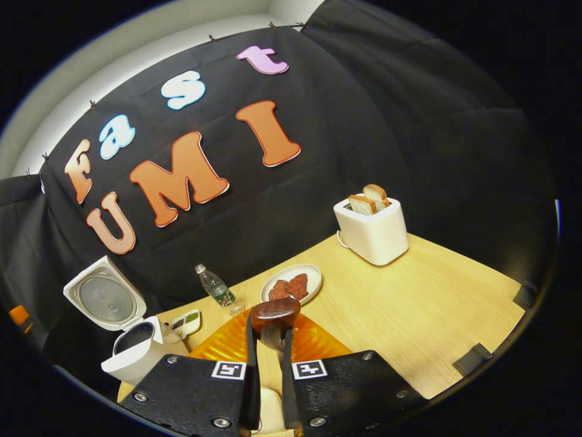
(1) Compared with the point at <276, 312>, is point <196, 359> closer to the camera? Answer in JSON.
Solution: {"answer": true}
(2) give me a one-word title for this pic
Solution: breakfast
(3) Which is closer: the white toaster at <371, 227>, the small white dish at <186, 321>? Answer in JSON.
Solution: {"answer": "white toaster"}
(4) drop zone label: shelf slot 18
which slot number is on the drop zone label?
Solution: slot 18
(5) Please report the distance between the lens and point <416, 215>. (in inches) Answer in JSON.
Solution: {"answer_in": 34.5}
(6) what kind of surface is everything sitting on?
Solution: a light wooden table
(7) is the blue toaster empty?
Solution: the toaster is actually white, and it has bread sticking out of it.
